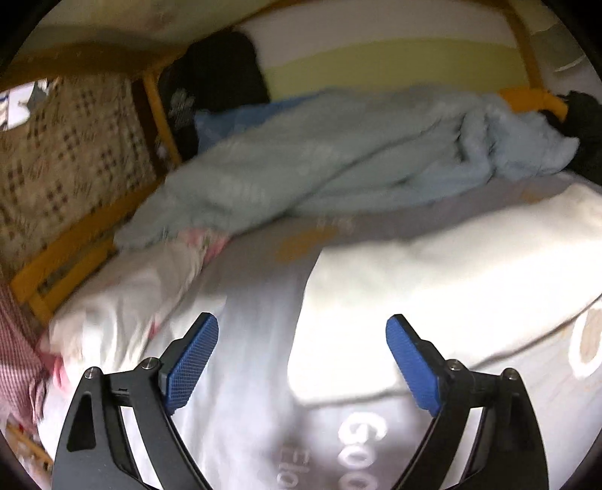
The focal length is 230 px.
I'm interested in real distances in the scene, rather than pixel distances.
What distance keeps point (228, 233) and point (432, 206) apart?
50.8cm

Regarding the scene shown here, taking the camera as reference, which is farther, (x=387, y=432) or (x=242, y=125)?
(x=242, y=125)

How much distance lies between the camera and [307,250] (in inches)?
16.87

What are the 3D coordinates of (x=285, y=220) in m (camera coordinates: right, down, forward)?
(-0.032, -0.078, 0.597)

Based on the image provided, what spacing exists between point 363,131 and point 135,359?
675mm

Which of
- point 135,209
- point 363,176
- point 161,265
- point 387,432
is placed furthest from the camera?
point 135,209

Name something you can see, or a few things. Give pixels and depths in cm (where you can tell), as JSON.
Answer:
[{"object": "crumpled white cloth", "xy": [124, 302], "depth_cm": 31.3}, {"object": "pale blue blanket", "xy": [320, 151], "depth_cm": 51.2}, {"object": "checked fabric", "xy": [64, 158]}, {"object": "white garment", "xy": [433, 287]}, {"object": "bed", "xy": [245, 377], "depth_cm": 21.9}]

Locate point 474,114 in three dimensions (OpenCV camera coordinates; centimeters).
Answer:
(53.1, -41.0, 44.6)

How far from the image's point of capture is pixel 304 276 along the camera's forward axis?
0.359 m

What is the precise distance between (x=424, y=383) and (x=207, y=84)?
1146 mm

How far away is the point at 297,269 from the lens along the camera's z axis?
15.09 inches

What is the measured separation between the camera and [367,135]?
0.501 metres

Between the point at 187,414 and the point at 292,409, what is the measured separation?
0.387 ft

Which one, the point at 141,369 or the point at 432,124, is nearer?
the point at 141,369

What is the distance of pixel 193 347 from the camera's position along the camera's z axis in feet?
0.267

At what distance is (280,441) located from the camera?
0.146m

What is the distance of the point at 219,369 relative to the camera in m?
0.235

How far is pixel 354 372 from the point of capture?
172mm
